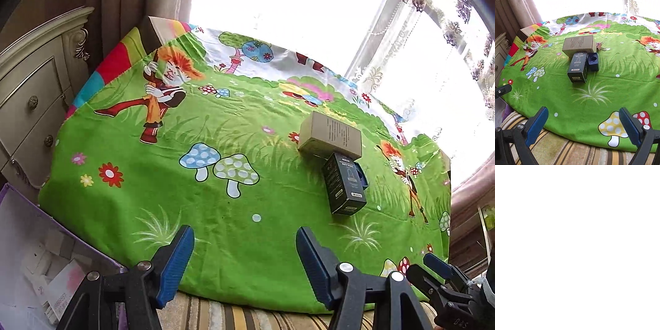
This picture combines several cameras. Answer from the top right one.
> Does the width of the small dark blue case at x=593, y=62 exceed 0.54 inches? Yes or no?
Yes.
> Pick the nearer of the tan carton at x=579, y=45 and the black carton at x=578, y=67.
black carton
